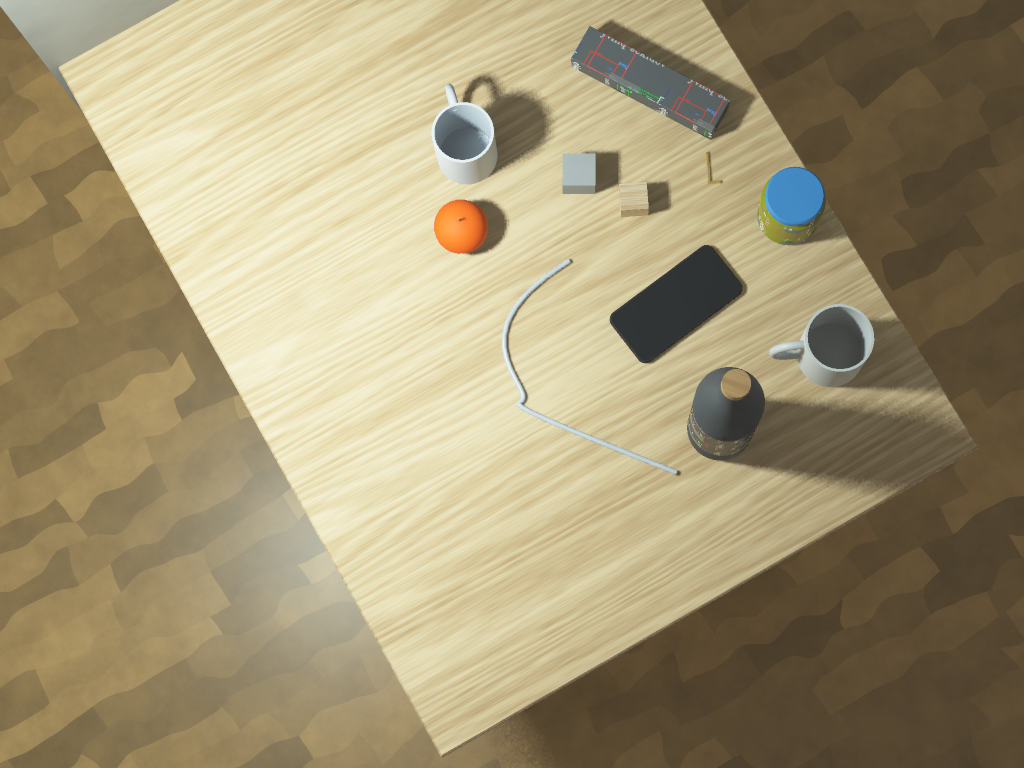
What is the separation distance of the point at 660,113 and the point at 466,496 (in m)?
0.51

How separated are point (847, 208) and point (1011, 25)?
38.5 centimetres

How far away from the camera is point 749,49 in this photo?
344.2cm

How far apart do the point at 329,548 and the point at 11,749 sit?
0.95 metres

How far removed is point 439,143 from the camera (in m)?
2.64

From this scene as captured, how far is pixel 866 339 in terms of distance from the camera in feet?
8.34

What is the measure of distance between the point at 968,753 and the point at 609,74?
4.000 feet

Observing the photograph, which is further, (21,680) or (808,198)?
(21,680)

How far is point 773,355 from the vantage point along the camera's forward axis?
2543 mm

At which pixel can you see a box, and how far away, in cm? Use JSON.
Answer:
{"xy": [650, 82], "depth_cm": 263.0}

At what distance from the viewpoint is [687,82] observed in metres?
2.63

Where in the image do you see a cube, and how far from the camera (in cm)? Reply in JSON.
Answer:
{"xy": [578, 173], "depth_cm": 261.0}

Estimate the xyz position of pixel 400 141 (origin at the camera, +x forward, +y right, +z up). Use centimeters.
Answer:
(266.4, -13.3, 28.8)

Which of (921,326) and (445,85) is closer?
(445,85)

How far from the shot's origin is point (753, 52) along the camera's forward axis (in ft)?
11.29

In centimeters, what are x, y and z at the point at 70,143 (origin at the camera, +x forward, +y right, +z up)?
(345.5, -68.0, 37.1)

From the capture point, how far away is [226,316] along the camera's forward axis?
103.75 inches

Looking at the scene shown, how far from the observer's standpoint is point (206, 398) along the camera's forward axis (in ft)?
11.09
